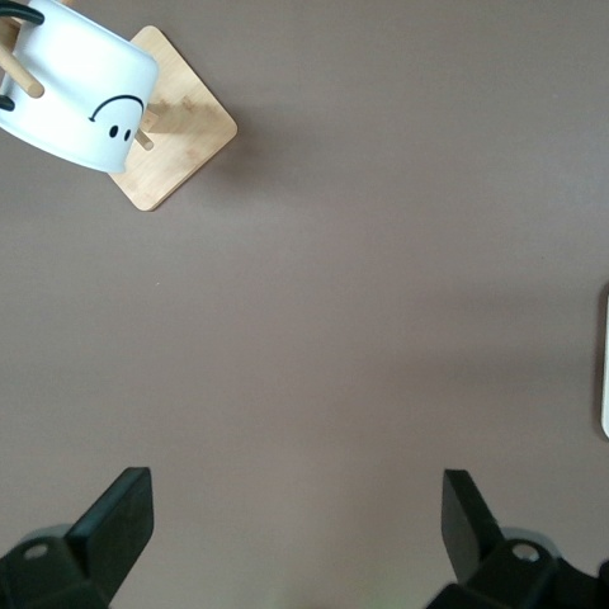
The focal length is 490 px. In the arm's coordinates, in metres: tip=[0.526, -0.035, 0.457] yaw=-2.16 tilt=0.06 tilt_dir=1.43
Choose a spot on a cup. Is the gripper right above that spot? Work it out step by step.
Cup: at (78, 88)
Going straight down, the gripper lands at: (339, 317)
Error right in the picture ≈ -0.162 m
Error up in the picture ≈ 0.192 m
Picture right, in the arm's axes = (cos(yaw), sin(yaw)) = (cos(-2.16), sin(-2.16)) = (-0.556, -0.831)
Picture up, in the arm's axes = (-sin(yaw), cos(yaw)) = (0.831, -0.556)
Move = error right × picture right + error up × picture up = -0.162 × (-0.556, -0.831) + 0.192 × (0.831, -0.556) = (0.250, 0.028) m
Goal = tip + move = (0.526, -0.035) + (0.250, 0.028) = (0.776, -0.007) m
Length of the move = √(0.250² + 0.028²) = 0.252 m
Lined up (within 0.02 m)? 0.252 ≥ 0.02, so no
